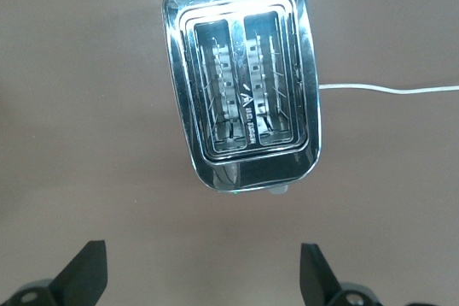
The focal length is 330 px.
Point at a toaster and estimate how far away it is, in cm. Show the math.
Position in the image: (243, 68)
Endpoints: (173, 85), (316, 66)
Apparent size = sqrt((316 - 173)^2 + (85 - 66)^2) = 144 px
Physical size: about 15.4 cm
Distance = focal length * physical size / apparent size = 330 * 15.4 / 144 = 35.3 cm
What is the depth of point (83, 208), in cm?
58.1
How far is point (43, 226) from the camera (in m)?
0.589
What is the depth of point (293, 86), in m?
0.359
